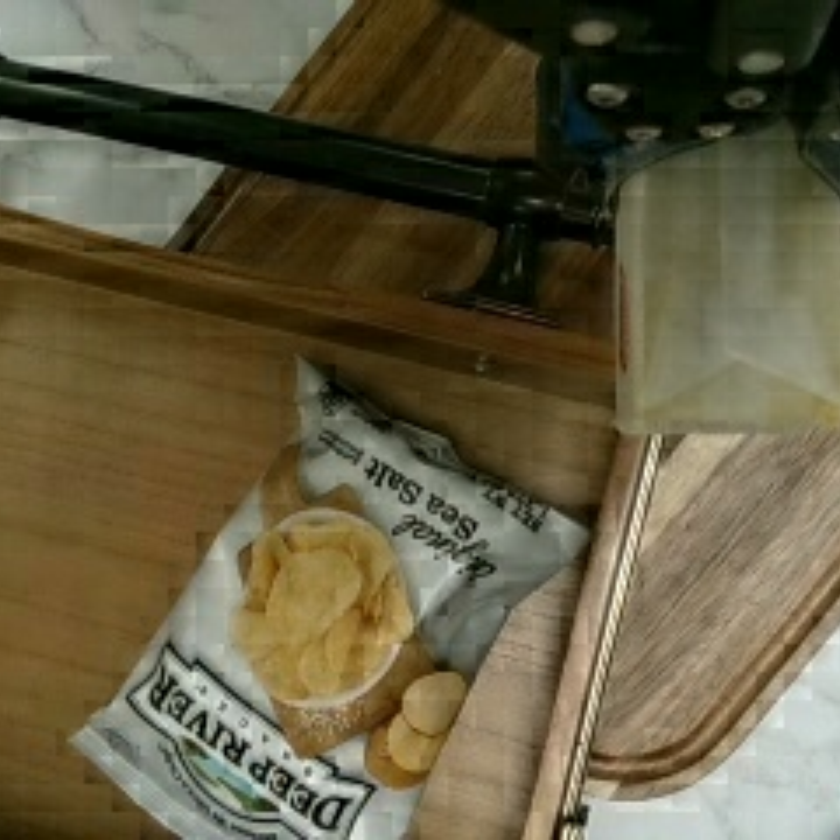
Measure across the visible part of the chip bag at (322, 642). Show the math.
True size ≈ 11.0 cm
Opposite edges: (200, 569), (452, 721)
Size in the image = √((452 - 200)² + (721 - 569)²) = 294 px
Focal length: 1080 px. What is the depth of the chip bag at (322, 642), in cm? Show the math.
Depth = focal length · true size / size in the image = 1080 · 11.0 / 294 = 40.4 cm
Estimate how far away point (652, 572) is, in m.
0.427
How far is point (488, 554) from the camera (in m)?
0.381
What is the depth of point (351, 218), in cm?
45.0
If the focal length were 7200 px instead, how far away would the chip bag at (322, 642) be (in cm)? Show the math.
Depth = focal length · true size / size in the image = 7200 · 11.0 / 294 = 269.4 cm
